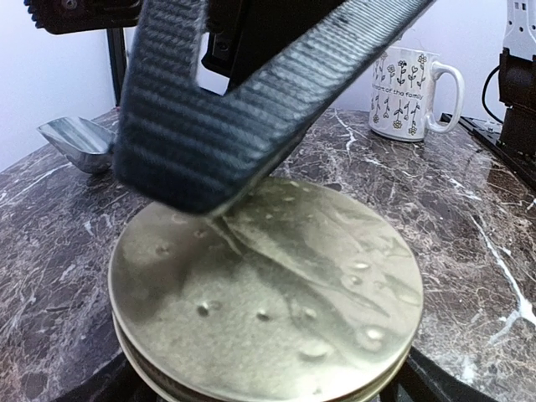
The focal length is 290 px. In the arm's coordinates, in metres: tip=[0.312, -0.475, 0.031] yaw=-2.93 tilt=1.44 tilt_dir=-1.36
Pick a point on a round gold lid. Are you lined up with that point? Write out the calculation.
Round gold lid: at (289, 299)
Going straight down, the gripper lands at: (268, 354)
Gap right in the image: about 0.006 m
Gap up in the image: about -0.011 m, after correcting for the viewing angle (in raw pixels, the point is above the landing spot)
Image right, in the arm's axes = (cos(yaw), sin(yaw)) = (cos(-2.93), sin(-2.93)) = (-0.978, -0.210)
Image up, in the arm's axes = (-sin(yaw), cos(yaw)) = (0.210, -0.978)
Move = gap right * image right + gap up * image up = 0.006 * (-0.978, -0.210) + (-0.011) * (0.210, -0.978) = (-0.008, 0.009) m
Target = tip + move = (0.312, -0.475) + (-0.008, 0.009) = (0.304, -0.466) m
Length of the move = sqrt((-0.008)^2 + 0.009^2) = 0.012 m
Lined up (within 0.02 m)? 0.012 < 0.02, so yes
